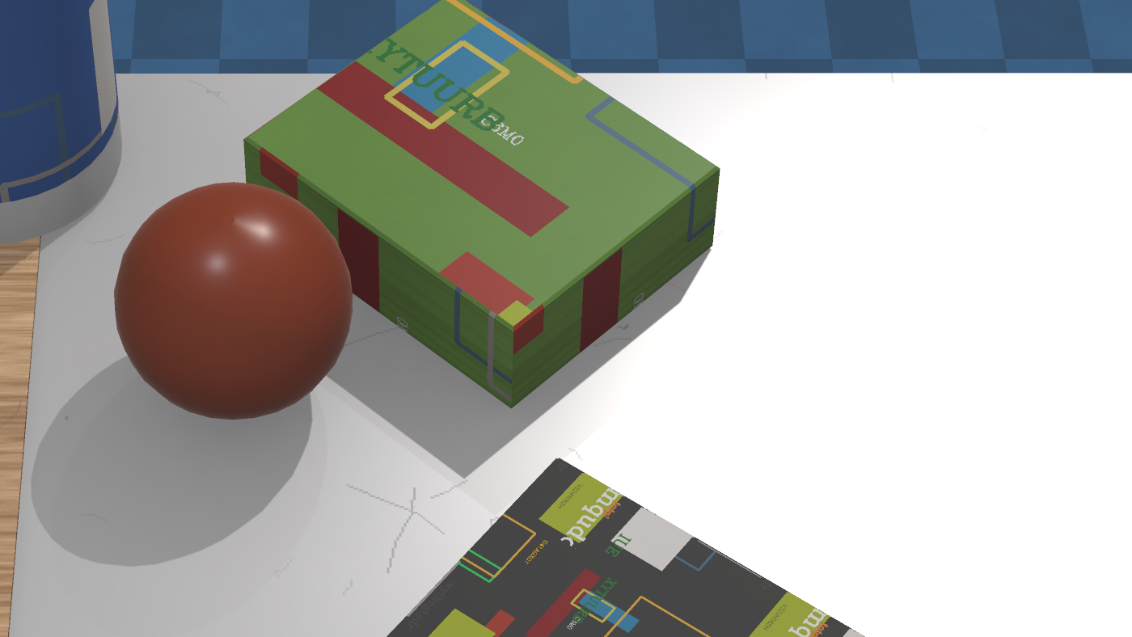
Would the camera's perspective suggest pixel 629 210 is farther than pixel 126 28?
No

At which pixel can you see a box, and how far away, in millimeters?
[488,195], 798 millimeters

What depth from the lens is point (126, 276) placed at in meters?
0.760

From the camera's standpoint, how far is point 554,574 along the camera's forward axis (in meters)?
0.747

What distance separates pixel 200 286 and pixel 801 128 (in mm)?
190

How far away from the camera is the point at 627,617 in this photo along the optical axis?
739 millimetres

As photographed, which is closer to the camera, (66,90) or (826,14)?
(66,90)

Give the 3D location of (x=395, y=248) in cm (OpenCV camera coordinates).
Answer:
(-4.1, -1.7, 78.7)

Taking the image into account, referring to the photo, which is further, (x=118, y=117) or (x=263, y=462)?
(x=118, y=117)

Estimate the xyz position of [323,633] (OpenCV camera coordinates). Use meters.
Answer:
(-0.056, 0.072, 0.746)

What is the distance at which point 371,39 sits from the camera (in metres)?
1.967

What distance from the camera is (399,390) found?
0.795m

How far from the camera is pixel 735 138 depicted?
2.810 ft

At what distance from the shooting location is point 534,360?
78.7 centimetres

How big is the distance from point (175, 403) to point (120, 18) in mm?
1232

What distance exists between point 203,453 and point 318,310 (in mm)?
51

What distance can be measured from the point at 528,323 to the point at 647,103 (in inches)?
4.42

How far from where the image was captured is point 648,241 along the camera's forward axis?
799 mm
